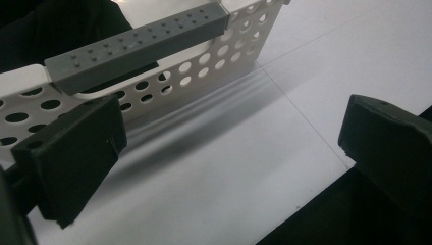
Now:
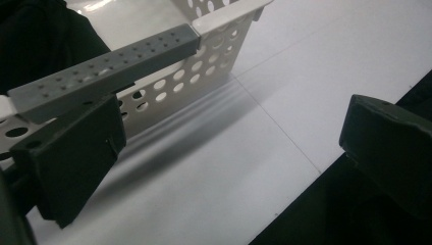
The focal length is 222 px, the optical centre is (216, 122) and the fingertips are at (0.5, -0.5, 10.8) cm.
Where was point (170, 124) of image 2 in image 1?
[193, 109]
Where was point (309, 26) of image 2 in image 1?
[341, 15]
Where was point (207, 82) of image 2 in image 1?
[232, 69]
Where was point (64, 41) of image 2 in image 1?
[95, 25]
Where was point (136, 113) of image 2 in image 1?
[160, 97]
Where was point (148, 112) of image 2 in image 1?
[172, 96]
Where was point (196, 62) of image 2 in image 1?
[222, 46]
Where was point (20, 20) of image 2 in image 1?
[57, 1]
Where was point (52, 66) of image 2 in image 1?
[84, 42]
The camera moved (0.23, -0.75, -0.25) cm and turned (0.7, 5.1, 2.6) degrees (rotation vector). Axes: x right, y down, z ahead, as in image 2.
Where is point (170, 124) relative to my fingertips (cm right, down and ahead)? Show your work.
Match in image 1: (193, 109)
Lens distortion: small, but the parallax is too slight for a reliable depth
Depth ~ 17.0 cm
Right of the camera = (x - centre x) * depth / focal length = (170 - 216) * 17.0 / 222 = -3.5 cm
Down from the camera = (y - centre y) * depth / focal length = (124 - 122) * 17.0 / 222 = 0.2 cm
From the fingertips = (right, down, depth) - fingertips = (-3.5, 0.2, 17.0) - (0.5, -0.5, 10.8) = (-4.0, 0.7, 6.2) cm
Between the fingers? no
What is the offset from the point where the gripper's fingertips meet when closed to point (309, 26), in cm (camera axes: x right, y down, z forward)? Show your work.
Match in image 1: (341, 15)
Lens distortion: small
Without the rotation = (341, 15) rotated by (-0.7, -5.1, -2.6) degrees = (311, 18)
Disparity in y = 18 - 26 = -8 px, too small to triangulate
Depth ~ 24.6 cm
Right of the camera ~ 10.4 cm
Down from the camera ~ -10.8 cm
From the fingertips = (right, down, depth) - fingertips = (10.4, -10.8, 24.6) - (0.5, -0.5, 10.8) = (9.9, -10.3, 13.8) cm
Between the fingers? no
